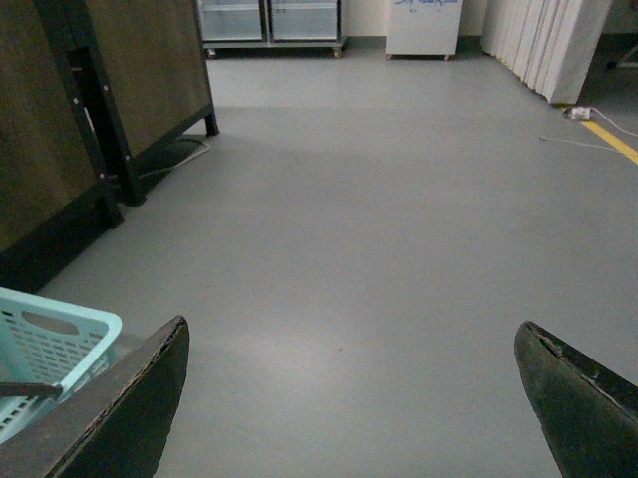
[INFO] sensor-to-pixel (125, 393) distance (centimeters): 7.1
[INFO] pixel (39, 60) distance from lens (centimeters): 87.8
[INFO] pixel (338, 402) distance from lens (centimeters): 66.5
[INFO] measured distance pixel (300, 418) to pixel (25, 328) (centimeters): 44.0
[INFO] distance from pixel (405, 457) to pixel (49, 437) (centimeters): 62.1
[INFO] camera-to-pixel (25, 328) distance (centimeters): 58.3
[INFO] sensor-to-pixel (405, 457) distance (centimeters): 58.5
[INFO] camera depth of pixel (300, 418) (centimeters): 64.3
